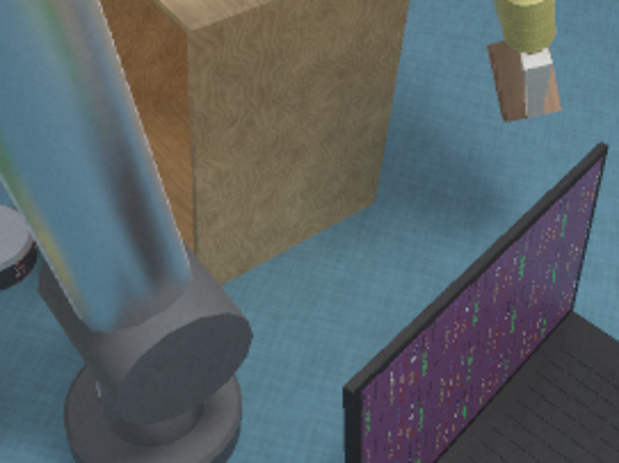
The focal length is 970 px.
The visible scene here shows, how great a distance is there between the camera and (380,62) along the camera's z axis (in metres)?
0.86

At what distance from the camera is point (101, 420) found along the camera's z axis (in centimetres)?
78.2

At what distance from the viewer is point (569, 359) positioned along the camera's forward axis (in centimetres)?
87.6

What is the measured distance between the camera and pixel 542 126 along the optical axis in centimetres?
111.3

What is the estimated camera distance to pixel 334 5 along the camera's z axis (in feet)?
2.52

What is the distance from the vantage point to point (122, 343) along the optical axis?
0.64 metres

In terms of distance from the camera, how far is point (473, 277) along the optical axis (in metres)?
0.68

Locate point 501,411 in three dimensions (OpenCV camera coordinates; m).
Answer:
(0.168, 0.158, 0.835)

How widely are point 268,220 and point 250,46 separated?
0.21 m

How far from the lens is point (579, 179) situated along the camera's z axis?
2.493 ft

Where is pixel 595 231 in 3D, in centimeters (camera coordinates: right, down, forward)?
(30.4, 0.0, 100.5)

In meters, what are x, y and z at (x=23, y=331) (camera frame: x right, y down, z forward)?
(-0.248, 0.088, 0.877)

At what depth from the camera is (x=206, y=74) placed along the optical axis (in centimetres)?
72.6
